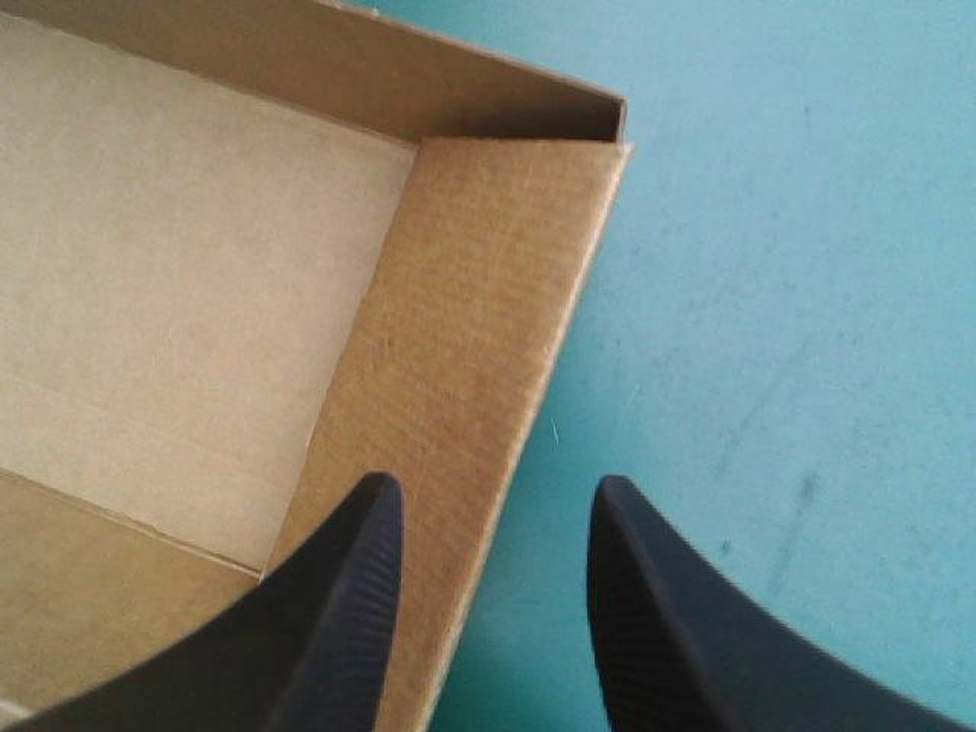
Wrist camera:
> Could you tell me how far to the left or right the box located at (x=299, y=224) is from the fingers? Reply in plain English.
Approximately 7.5 centimetres to the left.
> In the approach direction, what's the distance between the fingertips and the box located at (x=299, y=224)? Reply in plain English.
Approximately 18.8 centimetres.
